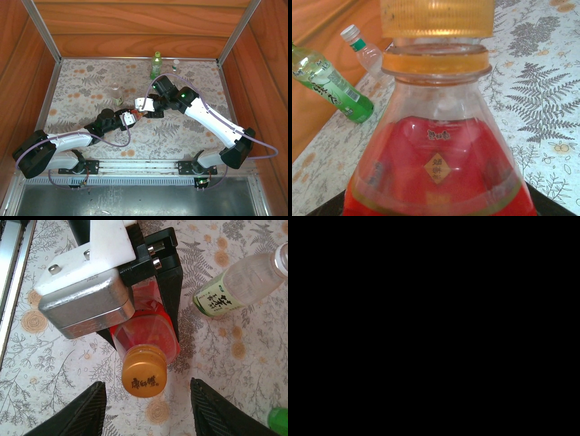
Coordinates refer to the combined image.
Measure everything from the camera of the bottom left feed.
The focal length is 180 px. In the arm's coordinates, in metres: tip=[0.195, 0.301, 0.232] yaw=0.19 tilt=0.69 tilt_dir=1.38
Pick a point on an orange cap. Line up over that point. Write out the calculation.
Orange cap: at (144, 377)
Going straight down, the gripper lands at: (141, 384)
Offset right in the picture ≈ 0.002 m
Offset up in the picture ≈ 0.005 m
Picture right, in the arm's axes = (cos(yaw), sin(yaw)) = (cos(0.19), sin(0.19)) = (0.982, 0.189)
Picture up, in the arm's axes = (-sin(yaw), cos(yaw)) = (-0.189, 0.982)
Move = offset right · picture right + offset up · picture up = 0.002 · (0.982, 0.189) + 0.005 · (-0.189, 0.982) = (0.001, 0.005) m
Target = tip + move = (0.195, 0.301) + (0.001, 0.005) = (0.196, 0.306) m
Distance to move = √(0.001² + 0.005²) = 0.005 m
Lined up before the move (within 0.02 m)? 0.005 < 0.02, so yes
